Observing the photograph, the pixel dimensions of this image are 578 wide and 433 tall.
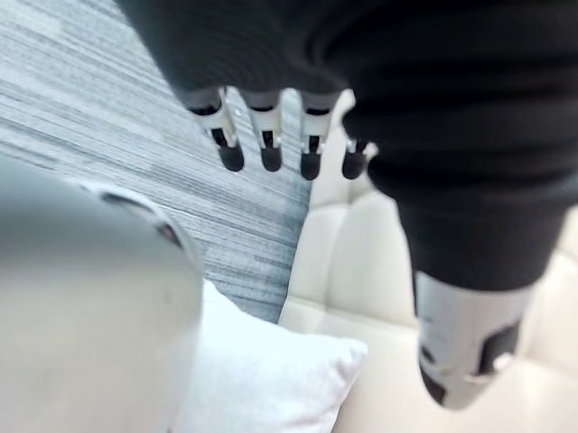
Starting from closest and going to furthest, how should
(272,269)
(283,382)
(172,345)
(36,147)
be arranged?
(172,345)
(283,382)
(36,147)
(272,269)

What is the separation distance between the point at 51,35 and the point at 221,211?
43.1 centimetres

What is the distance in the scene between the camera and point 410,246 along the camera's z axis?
2.59 inches

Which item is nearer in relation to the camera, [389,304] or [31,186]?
[31,186]

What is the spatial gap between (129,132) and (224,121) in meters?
0.515

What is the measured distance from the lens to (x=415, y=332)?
12.96 inches

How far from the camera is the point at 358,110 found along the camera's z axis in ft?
0.185

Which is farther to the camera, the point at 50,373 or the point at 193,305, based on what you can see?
the point at 193,305

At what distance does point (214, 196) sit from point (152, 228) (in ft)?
1.434

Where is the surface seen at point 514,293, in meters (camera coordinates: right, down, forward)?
(0.049, 0.015, 0.060)

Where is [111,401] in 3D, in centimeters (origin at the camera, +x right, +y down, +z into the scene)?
(-9.4, 9.0, 13.9)

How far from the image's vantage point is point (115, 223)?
150mm

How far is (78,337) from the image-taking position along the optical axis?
0.407 ft

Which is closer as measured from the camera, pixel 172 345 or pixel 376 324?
pixel 172 345

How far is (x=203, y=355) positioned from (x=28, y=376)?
276 mm

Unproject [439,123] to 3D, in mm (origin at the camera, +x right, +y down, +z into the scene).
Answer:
(24, -17, 45)

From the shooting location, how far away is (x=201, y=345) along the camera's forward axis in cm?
37.4

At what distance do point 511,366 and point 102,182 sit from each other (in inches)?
28.81

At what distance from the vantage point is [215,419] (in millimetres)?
310

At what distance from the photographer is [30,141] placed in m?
0.460

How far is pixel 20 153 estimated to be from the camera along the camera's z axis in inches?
17.79

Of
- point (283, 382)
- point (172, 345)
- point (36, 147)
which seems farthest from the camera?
point (36, 147)

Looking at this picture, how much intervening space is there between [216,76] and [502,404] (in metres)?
0.522
